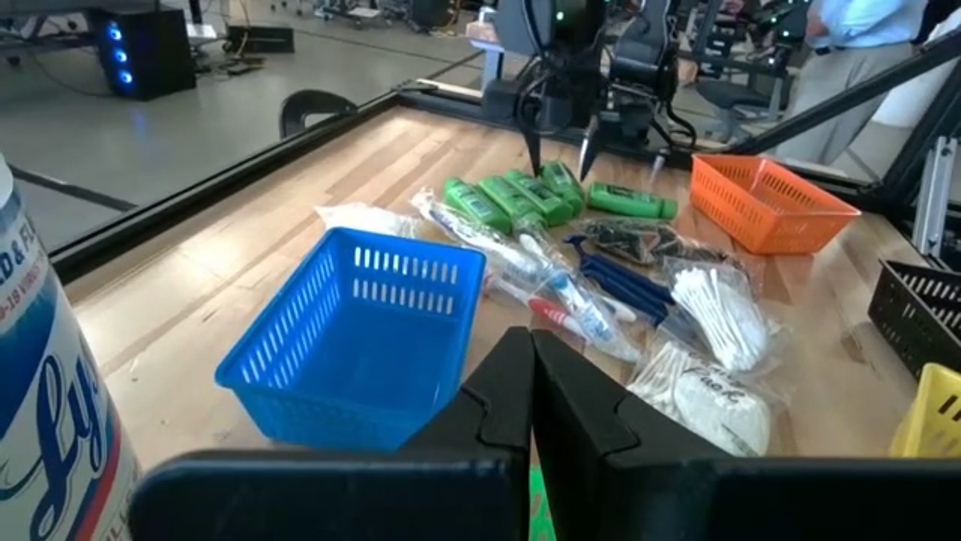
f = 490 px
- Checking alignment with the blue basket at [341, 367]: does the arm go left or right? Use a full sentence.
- Measured against the claw, the blue basket at [341, 367] lies left.
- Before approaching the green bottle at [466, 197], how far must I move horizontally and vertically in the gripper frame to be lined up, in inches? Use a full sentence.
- In the gripper frame, pointing the fingers straight at the green bottle at [466, 197] calls for a shift of 1.1 in to the left and 1.4 in down.
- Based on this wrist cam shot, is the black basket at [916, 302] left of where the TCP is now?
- no
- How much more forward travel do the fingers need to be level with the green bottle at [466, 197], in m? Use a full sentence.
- The remaining forward travel before the fingers are even with the green bottle at [466, 197] is 0.378 m.
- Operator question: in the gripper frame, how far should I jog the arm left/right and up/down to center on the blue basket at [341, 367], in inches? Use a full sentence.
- The alignment correction needed for the blue basket at [341, 367] in gripper coordinates is 4.0 in to the left and 4.1 in down.
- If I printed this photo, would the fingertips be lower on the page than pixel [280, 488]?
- No.
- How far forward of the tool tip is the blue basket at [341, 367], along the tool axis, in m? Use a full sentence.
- The approach depth from the fingertips to the blue basket at [341, 367] is about 0.174 m.
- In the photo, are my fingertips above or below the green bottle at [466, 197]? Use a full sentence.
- In the photo, the fingertips are below the green bottle at [466, 197].
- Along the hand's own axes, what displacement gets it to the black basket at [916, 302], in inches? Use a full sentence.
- The fingertips will meet the black basket at [916, 302] after a gripper-frame move of 12.7 in to the right, 3.6 in down and 9.6 in forward.
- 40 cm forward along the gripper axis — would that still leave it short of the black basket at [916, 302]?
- no
